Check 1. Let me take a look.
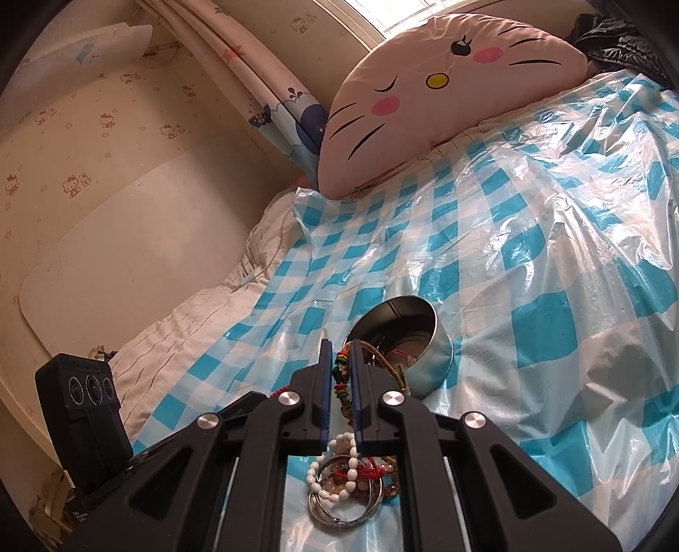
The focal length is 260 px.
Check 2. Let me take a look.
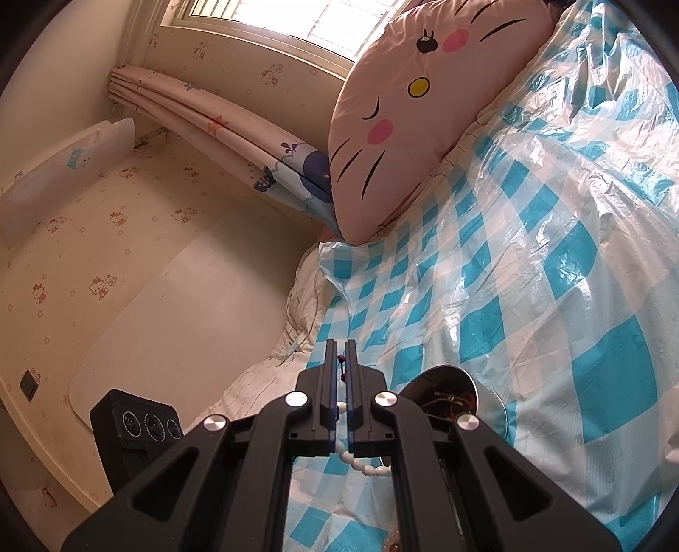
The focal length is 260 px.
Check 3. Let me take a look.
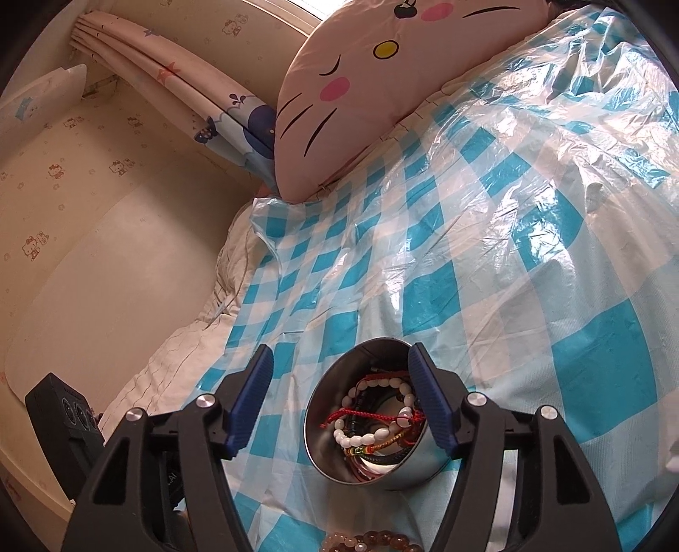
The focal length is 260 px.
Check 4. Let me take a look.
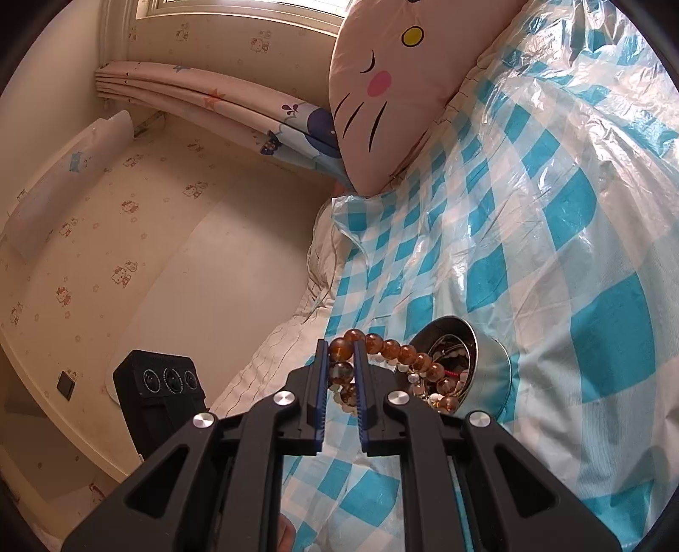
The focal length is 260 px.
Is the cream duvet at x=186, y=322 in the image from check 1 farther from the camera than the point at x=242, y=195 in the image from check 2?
no
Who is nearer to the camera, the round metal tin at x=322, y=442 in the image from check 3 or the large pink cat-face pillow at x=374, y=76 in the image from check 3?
the round metal tin
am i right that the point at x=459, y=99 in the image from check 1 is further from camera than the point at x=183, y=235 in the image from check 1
no
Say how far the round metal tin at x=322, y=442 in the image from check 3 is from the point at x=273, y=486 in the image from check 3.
approx. 3.9 inches
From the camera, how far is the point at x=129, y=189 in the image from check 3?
approx. 29.7 inches
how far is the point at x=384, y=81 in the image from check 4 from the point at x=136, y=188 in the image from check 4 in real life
approx. 47.7 inches
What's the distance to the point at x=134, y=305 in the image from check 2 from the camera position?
approx. 29.2 inches
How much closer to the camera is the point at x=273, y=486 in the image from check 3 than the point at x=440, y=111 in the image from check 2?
15.0 inches
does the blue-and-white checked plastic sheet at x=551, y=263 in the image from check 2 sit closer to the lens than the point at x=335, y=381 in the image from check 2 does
no
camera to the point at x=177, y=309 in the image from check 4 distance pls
approx. 32.6 inches
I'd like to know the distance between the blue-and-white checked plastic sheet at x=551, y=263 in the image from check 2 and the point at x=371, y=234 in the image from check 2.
approx. 29.4 inches
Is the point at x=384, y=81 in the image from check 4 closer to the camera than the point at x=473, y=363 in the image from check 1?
no
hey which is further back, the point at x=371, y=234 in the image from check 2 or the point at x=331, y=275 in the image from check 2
the point at x=371, y=234 in the image from check 2
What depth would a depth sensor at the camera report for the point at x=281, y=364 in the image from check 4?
approx. 22.6 inches
